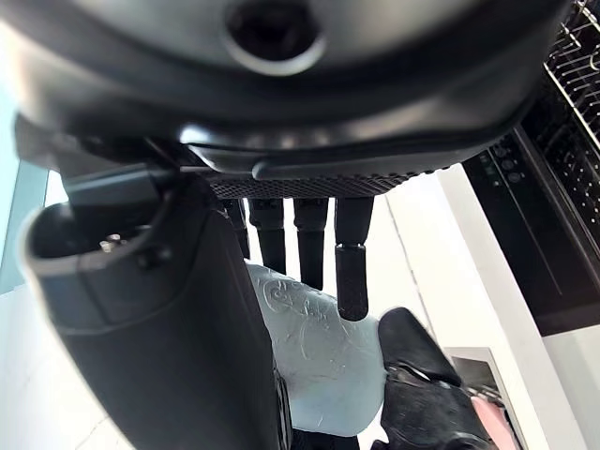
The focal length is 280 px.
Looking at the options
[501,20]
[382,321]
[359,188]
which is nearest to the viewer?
[501,20]

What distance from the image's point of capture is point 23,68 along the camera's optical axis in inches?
1.64

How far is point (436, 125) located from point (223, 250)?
0.173 feet

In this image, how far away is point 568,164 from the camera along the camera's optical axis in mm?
397

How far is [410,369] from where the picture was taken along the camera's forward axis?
117 millimetres

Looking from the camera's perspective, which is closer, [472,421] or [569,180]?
[472,421]

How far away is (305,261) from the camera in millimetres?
157

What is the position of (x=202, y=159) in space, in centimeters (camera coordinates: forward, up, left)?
(5.9, 1.6, 2.0)

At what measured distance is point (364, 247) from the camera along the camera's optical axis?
0.134 m

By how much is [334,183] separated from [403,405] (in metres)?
0.090

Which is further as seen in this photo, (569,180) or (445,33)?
(569,180)

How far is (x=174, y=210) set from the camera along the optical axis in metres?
0.051

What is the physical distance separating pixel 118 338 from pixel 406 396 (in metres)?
0.105

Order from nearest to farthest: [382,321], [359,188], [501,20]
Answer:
1. [501,20]
2. [359,188]
3. [382,321]

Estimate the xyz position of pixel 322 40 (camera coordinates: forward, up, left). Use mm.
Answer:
(46, 31, -4)

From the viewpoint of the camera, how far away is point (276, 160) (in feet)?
0.203

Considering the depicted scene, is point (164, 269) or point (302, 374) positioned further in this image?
point (302, 374)

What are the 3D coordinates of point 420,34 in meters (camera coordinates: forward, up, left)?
(0.046, 0.032, -0.020)

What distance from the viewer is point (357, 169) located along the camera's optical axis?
6.8 centimetres

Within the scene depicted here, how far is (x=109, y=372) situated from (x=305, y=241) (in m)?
0.110

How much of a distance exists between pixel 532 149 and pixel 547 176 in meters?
0.047

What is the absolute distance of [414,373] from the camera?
0.377 feet

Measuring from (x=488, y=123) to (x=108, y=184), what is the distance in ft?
0.249
